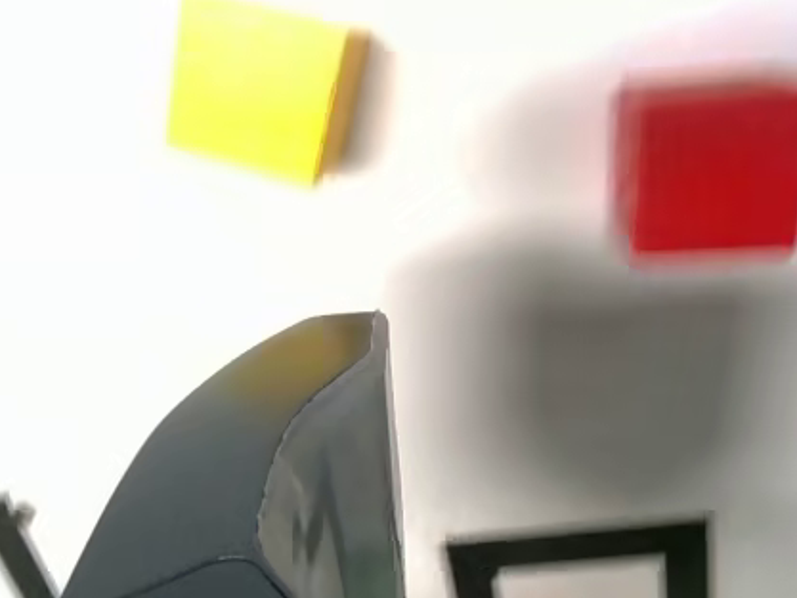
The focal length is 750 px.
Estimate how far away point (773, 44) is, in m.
0.20
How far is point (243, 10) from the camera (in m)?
0.17
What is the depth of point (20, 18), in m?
0.22
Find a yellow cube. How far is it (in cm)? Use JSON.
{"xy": [264, 86], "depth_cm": 18.1}
